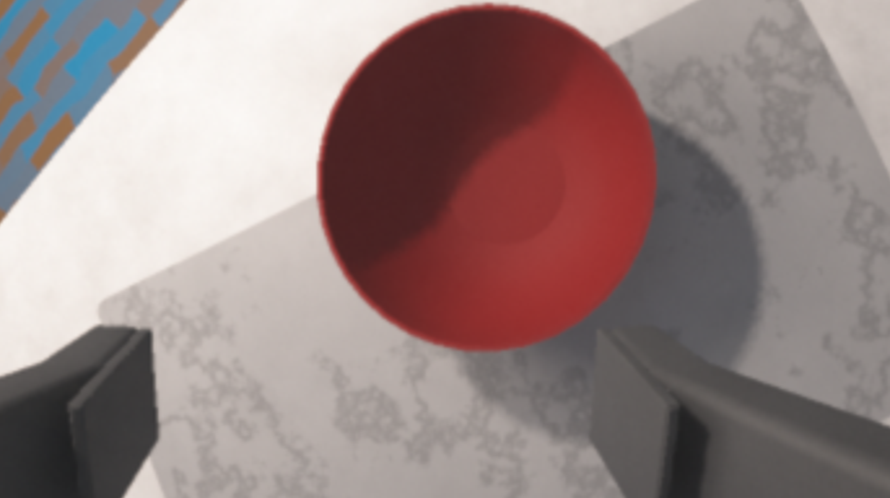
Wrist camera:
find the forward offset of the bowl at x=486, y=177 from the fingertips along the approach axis Still 35 cm.
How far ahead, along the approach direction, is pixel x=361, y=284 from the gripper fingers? 29 cm along the approach axis.
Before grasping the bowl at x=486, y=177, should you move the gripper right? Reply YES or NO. YES
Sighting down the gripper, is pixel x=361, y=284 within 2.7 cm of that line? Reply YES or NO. NO
